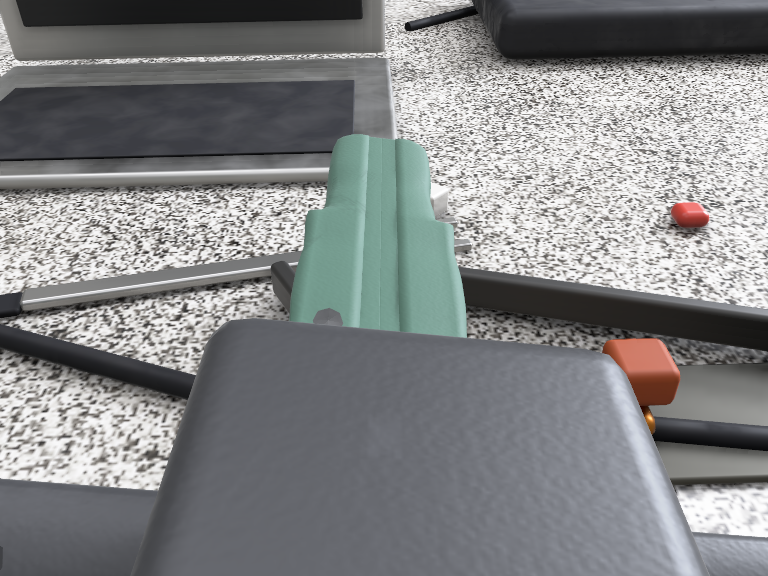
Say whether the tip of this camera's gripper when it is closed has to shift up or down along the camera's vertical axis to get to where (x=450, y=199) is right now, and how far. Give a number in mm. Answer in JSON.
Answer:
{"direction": "up", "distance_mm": 43}

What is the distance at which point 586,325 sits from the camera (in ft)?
1.39

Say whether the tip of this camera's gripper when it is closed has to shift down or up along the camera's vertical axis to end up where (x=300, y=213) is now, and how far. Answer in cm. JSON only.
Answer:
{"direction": "up", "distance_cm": 3.0}

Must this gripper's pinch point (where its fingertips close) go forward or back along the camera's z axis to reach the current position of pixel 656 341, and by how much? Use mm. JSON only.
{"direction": "forward", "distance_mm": 171}

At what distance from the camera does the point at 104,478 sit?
13.18 inches

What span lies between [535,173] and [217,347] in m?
0.57

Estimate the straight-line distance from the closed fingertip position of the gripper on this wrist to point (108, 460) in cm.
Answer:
25.0

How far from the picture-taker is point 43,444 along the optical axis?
353 mm

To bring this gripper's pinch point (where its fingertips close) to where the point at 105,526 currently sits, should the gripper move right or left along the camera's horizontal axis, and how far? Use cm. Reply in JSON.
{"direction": "left", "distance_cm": 2.2}

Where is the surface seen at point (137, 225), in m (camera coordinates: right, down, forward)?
(-0.188, -0.048, 0.531)

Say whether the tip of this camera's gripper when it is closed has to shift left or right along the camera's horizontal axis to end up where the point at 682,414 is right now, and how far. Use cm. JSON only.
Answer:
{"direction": "right", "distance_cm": 15.4}

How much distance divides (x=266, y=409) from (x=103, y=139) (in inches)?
25.41

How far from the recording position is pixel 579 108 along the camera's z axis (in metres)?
0.71

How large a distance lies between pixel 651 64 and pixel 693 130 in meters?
0.20

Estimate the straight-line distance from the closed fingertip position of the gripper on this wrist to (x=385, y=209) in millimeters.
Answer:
36

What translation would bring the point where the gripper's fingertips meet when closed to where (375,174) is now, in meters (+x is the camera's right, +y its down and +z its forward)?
(0.000, 0.005, -0.021)

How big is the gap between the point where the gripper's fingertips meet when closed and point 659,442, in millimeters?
245

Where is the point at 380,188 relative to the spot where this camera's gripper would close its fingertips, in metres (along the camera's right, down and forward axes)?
(0.001, 0.008, -0.026)

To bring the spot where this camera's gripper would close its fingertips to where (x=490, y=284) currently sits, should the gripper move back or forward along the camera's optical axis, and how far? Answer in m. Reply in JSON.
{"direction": "forward", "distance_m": 0.257}

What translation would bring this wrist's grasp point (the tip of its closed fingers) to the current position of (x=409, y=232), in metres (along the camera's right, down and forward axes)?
(0.006, 0.018, -0.041)
